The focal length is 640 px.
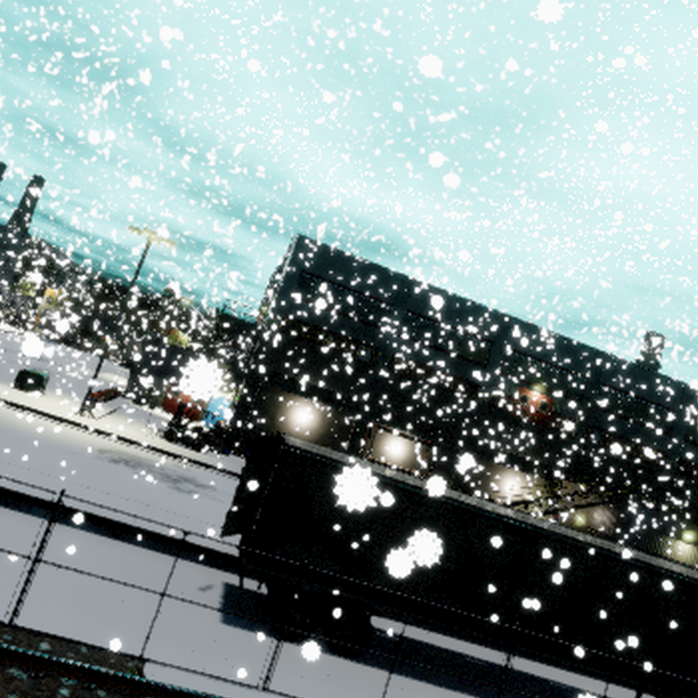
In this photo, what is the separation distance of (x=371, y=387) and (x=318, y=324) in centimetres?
582

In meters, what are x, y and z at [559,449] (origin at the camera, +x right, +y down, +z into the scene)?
(15.53, 7.30, 47.83)

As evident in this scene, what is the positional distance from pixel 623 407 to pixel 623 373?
2.57 metres

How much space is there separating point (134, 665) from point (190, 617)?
3765mm

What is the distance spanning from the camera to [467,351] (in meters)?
46.7

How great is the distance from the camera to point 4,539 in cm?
1464

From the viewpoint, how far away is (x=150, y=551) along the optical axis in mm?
17312

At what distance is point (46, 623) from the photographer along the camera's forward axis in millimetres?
10862

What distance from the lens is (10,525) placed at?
1563 centimetres

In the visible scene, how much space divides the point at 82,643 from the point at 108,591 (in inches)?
139

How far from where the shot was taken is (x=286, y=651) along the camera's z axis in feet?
46.0

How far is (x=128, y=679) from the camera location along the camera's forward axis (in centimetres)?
934

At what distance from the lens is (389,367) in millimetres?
45321

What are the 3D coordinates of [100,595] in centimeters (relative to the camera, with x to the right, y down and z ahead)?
(-507, 499, 1351)

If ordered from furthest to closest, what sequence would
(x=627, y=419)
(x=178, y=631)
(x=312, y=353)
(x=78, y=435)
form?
(x=627, y=419) > (x=312, y=353) > (x=78, y=435) > (x=178, y=631)

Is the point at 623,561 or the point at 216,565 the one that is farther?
the point at 216,565

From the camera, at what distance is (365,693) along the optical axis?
43.8 feet

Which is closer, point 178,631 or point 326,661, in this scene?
point 178,631

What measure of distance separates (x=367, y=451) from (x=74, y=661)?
3196 centimetres

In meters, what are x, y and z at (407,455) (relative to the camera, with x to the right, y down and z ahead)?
(4.13, 7.35, 45.45)

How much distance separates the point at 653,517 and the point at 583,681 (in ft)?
79.1

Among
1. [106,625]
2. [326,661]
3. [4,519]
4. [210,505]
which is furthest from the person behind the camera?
[210,505]
